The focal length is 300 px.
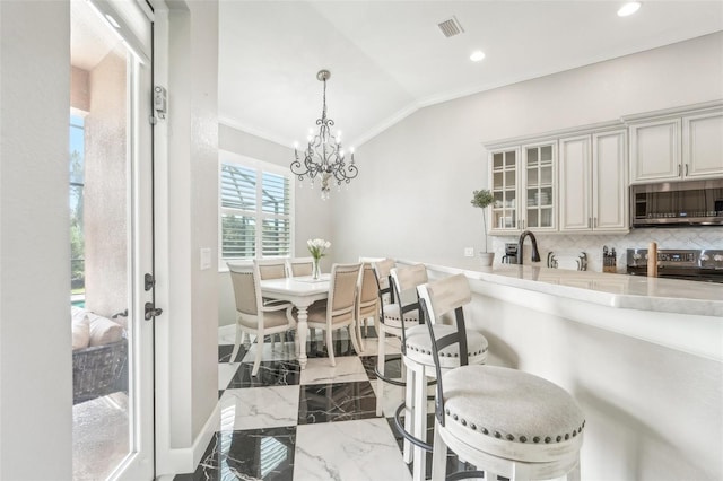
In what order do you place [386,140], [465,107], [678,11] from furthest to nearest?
[386,140]
[465,107]
[678,11]

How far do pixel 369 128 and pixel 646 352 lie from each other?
461 cm

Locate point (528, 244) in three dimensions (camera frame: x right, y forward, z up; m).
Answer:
(1.95, 3.57, -0.05)

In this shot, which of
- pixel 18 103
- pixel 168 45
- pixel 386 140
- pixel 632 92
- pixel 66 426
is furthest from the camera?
pixel 386 140

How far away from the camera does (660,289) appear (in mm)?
886

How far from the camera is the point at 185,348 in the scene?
5.09 ft

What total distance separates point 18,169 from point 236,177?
12.4ft

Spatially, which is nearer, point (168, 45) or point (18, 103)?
point (18, 103)

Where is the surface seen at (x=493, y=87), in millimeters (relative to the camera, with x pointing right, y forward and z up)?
(1604, 3715, 1866)

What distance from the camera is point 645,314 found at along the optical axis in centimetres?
90

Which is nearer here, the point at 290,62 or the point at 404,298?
the point at 290,62

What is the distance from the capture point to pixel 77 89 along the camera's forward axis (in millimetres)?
1091

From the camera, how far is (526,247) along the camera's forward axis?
3.58m

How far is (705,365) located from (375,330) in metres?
3.38

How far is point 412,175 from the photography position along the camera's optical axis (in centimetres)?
444

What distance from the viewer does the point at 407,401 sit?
5.32ft

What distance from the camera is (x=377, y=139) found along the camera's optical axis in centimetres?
493

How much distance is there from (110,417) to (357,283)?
7.47ft

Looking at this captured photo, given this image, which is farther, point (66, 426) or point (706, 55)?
point (706, 55)

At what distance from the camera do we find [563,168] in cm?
314

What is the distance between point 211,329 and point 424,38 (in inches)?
121

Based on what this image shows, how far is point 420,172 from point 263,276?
2549mm

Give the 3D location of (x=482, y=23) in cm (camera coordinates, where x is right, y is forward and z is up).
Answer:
(108, 271, 193)
